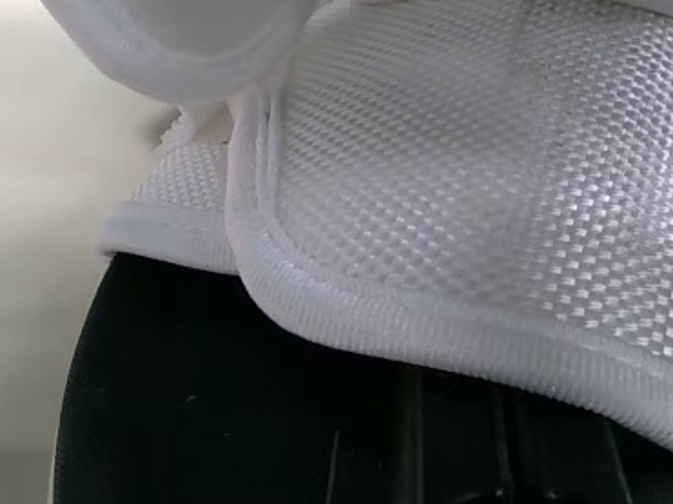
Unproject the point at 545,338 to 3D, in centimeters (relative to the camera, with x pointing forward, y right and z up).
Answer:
(6.0, 1.8, -0.7)

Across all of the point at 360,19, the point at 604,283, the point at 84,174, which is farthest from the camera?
the point at 84,174

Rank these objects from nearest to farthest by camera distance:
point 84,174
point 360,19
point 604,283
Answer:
1. point 604,283
2. point 360,19
3. point 84,174

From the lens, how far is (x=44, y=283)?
13.5 centimetres

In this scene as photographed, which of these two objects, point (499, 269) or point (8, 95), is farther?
point (8, 95)

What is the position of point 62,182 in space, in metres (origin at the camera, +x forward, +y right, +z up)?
(0.153, -0.056, 0.014)

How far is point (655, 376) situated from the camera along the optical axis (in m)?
0.060

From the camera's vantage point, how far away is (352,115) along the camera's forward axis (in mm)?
76

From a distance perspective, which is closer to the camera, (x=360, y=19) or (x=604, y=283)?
(x=604, y=283)

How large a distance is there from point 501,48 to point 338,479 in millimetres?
47

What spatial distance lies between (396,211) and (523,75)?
0.070 feet

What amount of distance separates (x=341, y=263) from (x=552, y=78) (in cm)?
3.0

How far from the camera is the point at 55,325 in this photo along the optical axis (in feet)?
0.421

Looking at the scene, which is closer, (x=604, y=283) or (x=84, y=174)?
(x=604, y=283)

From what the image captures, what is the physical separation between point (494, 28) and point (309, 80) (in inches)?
0.86

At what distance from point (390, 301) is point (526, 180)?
0.66 inches

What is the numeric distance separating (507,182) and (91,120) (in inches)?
4.97

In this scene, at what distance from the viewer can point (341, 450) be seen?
64 millimetres

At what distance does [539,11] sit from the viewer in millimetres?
77

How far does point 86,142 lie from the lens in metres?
0.161

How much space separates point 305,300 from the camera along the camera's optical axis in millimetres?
65

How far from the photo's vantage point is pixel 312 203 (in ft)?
0.232

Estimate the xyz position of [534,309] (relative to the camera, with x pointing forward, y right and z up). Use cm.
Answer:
(6.0, 1.7, -0.5)
